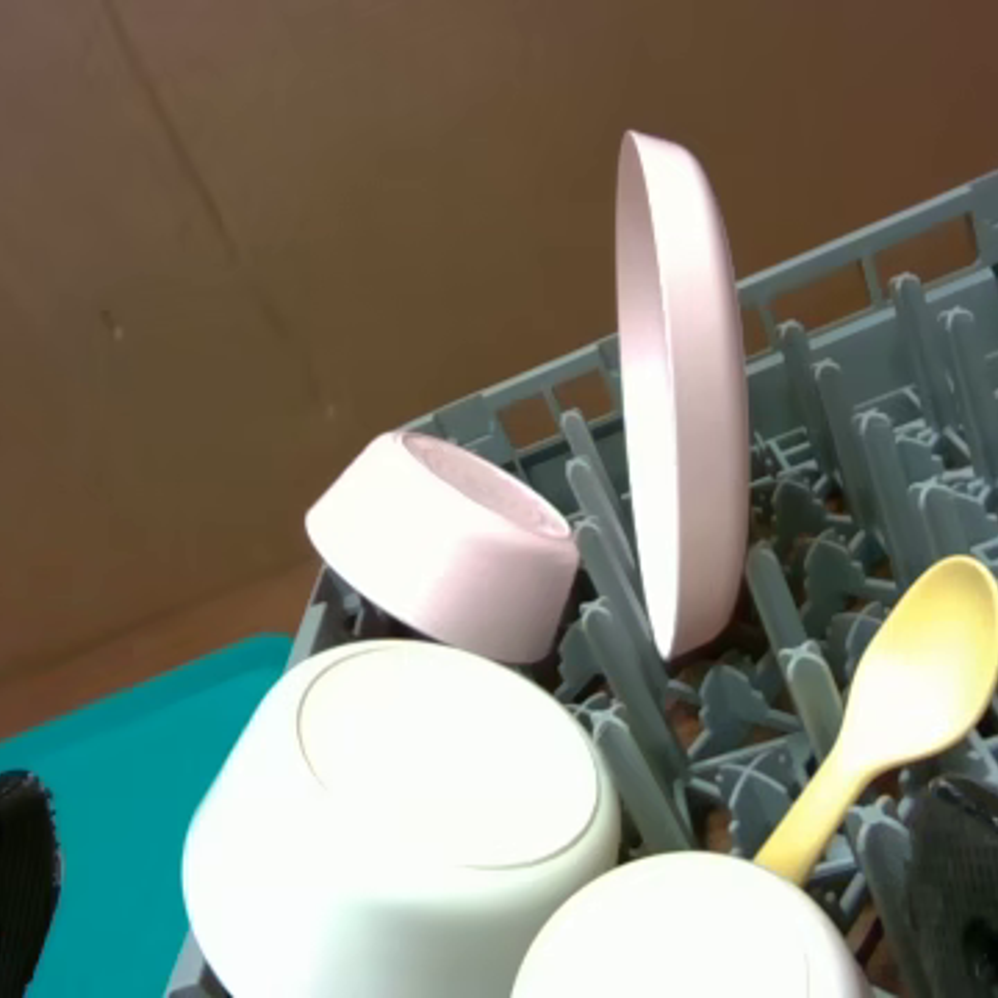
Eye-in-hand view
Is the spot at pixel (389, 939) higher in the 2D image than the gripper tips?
No.
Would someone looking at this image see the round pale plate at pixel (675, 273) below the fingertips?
No.
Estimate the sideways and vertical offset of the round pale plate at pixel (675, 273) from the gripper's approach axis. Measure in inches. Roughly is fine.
To center the round pale plate at pixel (675, 273) on the tool axis, the gripper moves 2 inches to the right and 1 inch up.
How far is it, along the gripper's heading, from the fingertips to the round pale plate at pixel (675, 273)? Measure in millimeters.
The round pale plate at pixel (675, 273) is 179 millimeters ahead.
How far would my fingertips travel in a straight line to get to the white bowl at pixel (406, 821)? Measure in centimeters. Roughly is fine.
My estimate: 12 centimeters.
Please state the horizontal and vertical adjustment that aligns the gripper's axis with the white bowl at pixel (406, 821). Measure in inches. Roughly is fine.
In the tool frame, pointing the fingers straight at the white bowl at pixel (406, 821) calls for a shift of 1 inch to the left and 3 inches down.
